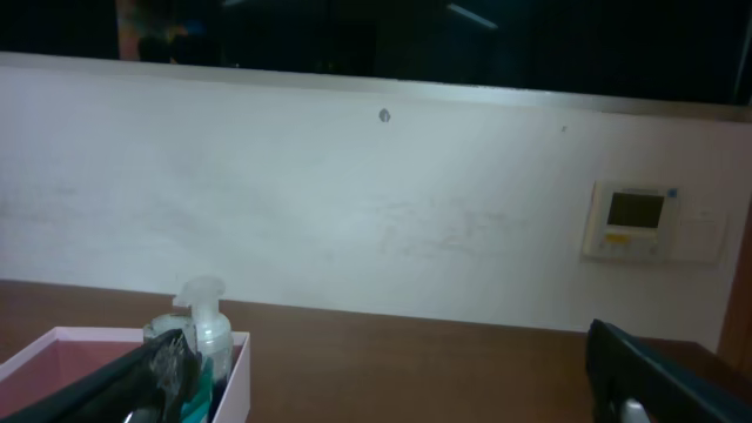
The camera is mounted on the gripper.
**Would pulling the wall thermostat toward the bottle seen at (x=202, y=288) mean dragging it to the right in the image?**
No

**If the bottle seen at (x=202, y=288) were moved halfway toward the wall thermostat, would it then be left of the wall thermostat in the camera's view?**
Yes

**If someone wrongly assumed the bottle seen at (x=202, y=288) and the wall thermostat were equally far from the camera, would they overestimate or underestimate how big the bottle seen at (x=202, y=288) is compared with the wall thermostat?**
Overestimate

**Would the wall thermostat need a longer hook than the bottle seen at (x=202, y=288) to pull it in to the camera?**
Yes

